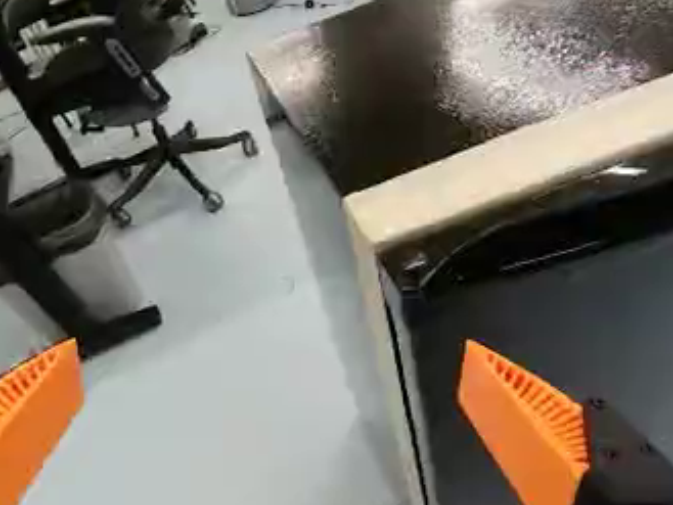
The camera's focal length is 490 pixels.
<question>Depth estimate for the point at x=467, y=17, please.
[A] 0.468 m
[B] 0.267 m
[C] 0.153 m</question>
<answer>A</answer>
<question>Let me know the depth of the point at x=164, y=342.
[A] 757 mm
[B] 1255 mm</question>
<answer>B</answer>
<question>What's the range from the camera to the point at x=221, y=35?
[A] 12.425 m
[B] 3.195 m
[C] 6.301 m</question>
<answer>B</answer>
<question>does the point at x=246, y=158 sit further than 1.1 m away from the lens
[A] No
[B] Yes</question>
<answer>B</answer>
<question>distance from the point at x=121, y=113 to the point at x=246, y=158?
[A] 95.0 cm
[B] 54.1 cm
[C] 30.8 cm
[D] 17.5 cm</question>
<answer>B</answer>
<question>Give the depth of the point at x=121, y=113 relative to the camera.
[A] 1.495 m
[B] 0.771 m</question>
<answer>A</answer>
